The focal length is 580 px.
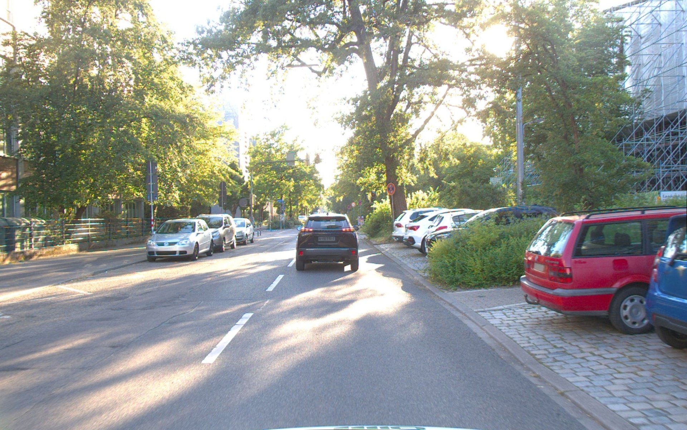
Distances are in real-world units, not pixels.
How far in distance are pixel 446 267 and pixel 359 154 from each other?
1846 centimetres

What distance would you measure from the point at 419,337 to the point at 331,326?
1294mm

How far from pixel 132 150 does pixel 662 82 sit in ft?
115

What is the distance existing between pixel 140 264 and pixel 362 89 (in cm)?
1162

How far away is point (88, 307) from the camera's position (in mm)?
10406

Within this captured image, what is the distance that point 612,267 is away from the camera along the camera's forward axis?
7247mm

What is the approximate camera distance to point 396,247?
26207 millimetres

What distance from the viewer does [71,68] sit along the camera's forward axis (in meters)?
20.4

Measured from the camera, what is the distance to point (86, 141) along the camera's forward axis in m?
23.7

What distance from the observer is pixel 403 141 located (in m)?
25.9

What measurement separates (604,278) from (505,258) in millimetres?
5463

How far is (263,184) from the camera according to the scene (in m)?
70.4

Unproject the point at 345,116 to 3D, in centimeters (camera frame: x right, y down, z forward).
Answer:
(-22, -474, 3050)

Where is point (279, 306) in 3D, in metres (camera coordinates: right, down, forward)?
(-1.18, 1.54, 9.90)

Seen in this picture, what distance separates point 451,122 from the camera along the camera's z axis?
27.9 metres

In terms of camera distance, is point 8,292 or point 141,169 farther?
point 141,169

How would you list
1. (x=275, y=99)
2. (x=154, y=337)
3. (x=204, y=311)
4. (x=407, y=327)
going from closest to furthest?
1. (x=154, y=337)
2. (x=407, y=327)
3. (x=204, y=311)
4. (x=275, y=99)

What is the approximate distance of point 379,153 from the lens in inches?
1066

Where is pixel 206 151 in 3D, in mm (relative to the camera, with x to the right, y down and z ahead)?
(-9566, -3857, 38862)

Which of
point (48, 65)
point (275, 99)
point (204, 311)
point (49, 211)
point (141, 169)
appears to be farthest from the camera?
point (275, 99)

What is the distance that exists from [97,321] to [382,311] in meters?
4.41

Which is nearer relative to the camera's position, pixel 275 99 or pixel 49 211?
pixel 49 211
